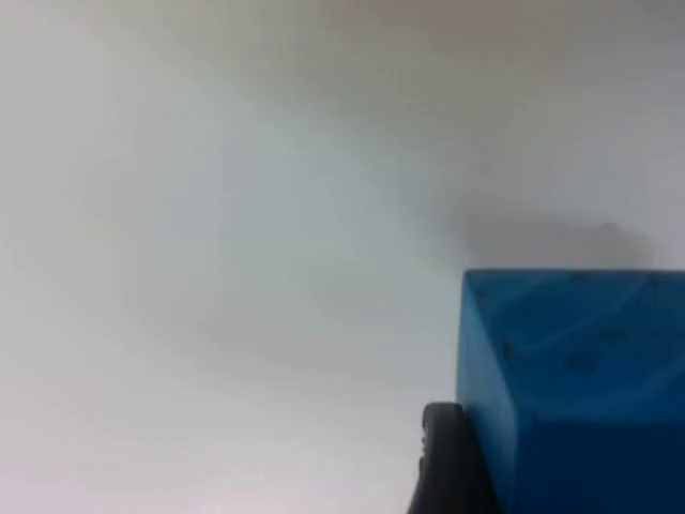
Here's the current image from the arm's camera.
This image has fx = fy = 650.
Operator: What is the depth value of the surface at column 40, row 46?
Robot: 172 millimetres
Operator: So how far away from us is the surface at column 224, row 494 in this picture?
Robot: 228 millimetres
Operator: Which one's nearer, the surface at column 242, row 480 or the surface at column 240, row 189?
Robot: The surface at column 240, row 189
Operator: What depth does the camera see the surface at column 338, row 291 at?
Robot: 178 millimetres
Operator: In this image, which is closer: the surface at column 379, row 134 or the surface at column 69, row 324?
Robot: The surface at column 379, row 134
